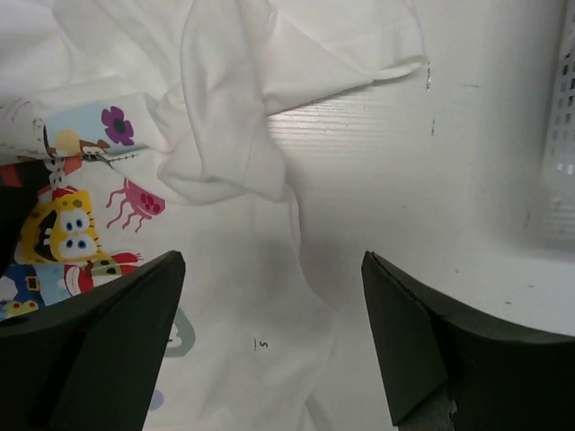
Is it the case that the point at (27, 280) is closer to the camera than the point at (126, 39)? No.
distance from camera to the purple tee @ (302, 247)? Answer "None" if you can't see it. None
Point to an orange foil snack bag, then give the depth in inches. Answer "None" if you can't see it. None
